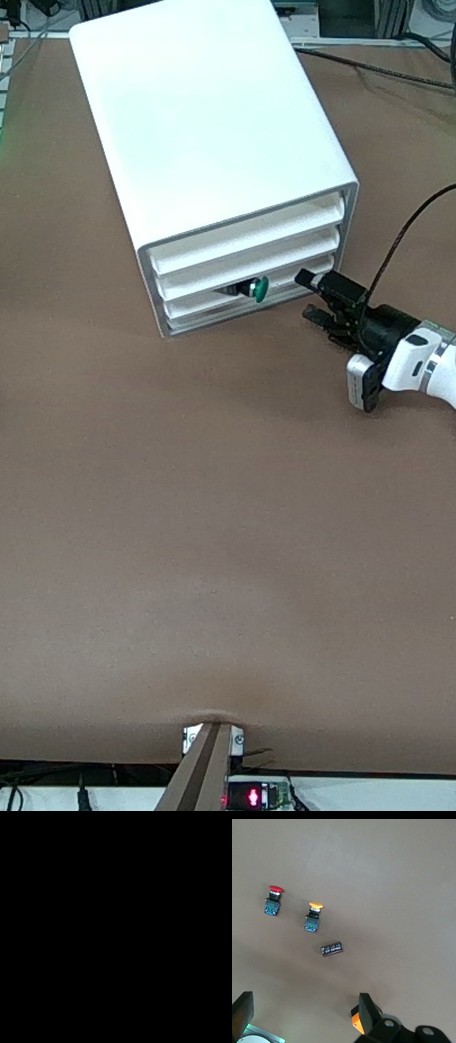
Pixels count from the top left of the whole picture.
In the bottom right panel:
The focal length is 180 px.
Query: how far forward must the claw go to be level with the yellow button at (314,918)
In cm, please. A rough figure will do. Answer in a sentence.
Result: Along the gripper's pointing direction, the yellow button at (314,918) lies ahead of the fingertips by 34 centimetres.
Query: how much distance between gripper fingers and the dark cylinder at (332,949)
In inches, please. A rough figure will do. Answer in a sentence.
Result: The gap from the gripper tips to the dark cylinder at (332,949) is around 14 inches.
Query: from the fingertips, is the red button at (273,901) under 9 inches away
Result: No.
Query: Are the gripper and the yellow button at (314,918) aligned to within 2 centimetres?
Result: No.
